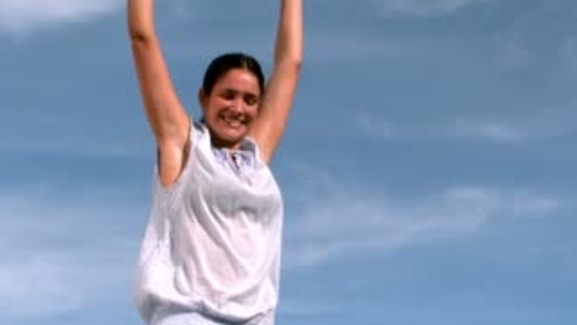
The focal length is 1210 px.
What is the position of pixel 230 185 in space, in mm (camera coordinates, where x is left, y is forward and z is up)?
(235, 4967, -96)

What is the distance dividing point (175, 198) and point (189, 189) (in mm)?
81

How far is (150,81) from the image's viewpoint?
512cm

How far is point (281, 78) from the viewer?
573 centimetres

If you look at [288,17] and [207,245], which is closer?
[207,245]

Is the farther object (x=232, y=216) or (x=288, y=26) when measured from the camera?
(x=288, y=26)

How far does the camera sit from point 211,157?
16.6 ft

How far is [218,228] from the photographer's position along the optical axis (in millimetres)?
4930

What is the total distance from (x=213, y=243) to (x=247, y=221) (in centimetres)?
19

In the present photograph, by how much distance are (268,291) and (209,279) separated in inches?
11.6

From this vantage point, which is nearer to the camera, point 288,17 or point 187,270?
point 187,270

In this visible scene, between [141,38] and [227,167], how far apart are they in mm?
661

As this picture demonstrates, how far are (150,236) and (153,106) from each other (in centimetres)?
54

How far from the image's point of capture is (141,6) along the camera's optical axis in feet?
17.1

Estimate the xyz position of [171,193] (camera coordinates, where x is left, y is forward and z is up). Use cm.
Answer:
(49, 505, -13)

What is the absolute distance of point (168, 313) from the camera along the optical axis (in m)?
4.77

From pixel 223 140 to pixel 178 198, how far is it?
1.44ft

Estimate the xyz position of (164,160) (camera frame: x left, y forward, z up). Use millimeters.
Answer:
(520, 5106, 7)

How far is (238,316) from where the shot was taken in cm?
476

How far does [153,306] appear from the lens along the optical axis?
15.8 ft

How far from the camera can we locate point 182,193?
499cm
